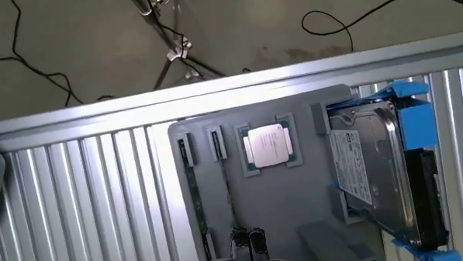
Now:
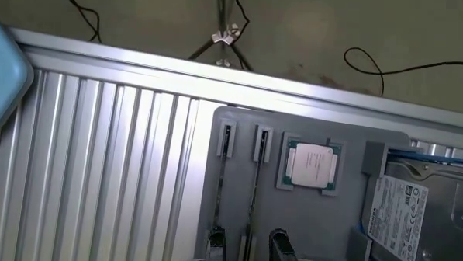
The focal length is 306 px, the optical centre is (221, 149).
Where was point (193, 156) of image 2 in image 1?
[165, 177]
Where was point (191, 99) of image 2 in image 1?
[145, 128]
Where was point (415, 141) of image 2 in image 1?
[357, 87]
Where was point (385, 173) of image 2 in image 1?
[332, 128]
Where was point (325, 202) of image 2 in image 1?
[294, 172]
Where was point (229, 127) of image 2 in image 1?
[181, 140]
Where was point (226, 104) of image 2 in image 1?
[176, 120]
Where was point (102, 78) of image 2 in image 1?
[63, 139]
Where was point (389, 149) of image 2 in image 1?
[328, 105]
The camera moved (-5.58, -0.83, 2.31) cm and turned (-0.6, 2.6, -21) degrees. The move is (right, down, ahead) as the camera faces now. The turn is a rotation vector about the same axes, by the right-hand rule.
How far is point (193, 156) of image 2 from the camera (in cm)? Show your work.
Same point in image 1: (165, 177)
Lens distortion: small
Without the rotation = (165, 177) rotated by (0.6, -2.6, 21) degrees = (145, 149)
Disparity in x = 145 - 193 = -48 px
Pixels from centre = 145 - 221 = -76 px
Depth = (focal length × move right - pixels from centre × move ahead) / disparity = (306 × (-5.58) - (-76) × 2.31) / (-48) = (-1707.48 - (-175.56)) / (-48) = -1531.92 / (-48) = 31.9 cm
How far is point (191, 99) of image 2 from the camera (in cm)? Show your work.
Same point in image 1: (145, 128)
Lens distortion: small
Without the rotation = (145, 128) rotated by (0.6, -2.6, 21) degrees = (144, 96)
Disparity in x = 144 - 191 = -47 px
Pixels from centre = 144 - 221 = -77 px
Depth = (focal length × move right - pixels from centre × move ahead) / disparity = (306 × (-5.58) - (-77) × 2.31) / (-47) = (-1707.48 - (-177.87)) / (-47) = -1529.61 / (-47) = 32.5 cm
